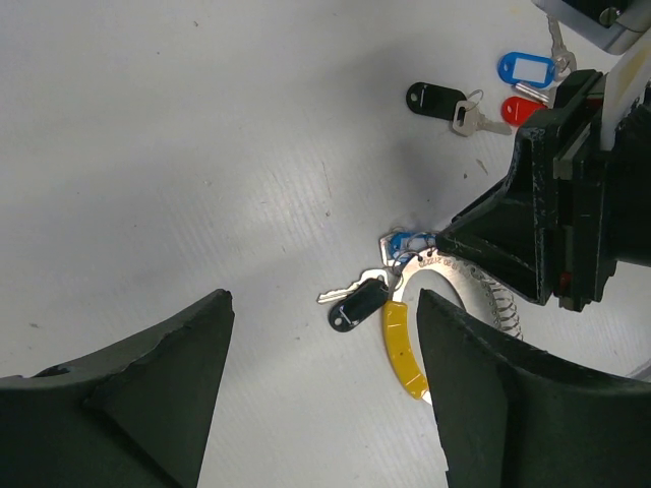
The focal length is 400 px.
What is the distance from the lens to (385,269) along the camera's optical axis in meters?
0.290

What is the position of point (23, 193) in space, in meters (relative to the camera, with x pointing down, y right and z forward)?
(-0.032, -0.177, 0.231)

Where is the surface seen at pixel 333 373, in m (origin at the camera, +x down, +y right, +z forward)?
(0.091, 0.005, 0.289)

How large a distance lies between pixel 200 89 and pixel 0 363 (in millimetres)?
205

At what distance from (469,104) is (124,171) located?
9.51 inches

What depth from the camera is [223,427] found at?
0.273 meters

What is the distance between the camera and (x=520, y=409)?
0.070 meters

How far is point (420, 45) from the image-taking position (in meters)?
0.282

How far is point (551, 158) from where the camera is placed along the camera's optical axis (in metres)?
0.160

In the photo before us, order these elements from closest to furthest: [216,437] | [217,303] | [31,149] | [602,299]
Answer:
[217,303] → [31,149] → [216,437] → [602,299]

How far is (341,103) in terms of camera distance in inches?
10.70

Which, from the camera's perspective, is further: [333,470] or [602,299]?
[602,299]

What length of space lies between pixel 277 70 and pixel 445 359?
218mm

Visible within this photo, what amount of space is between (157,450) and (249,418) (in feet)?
0.680

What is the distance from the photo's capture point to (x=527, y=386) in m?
0.067

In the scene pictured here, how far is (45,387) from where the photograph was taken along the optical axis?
51mm

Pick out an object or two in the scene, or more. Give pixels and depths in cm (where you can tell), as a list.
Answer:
- loose black tag [431,98]: 28.5 cm
- red tag [524,107]
- loose blue tag [524,69]: 30.2 cm
- keyring [402,350]

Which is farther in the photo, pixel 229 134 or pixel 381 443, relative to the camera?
pixel 381 443
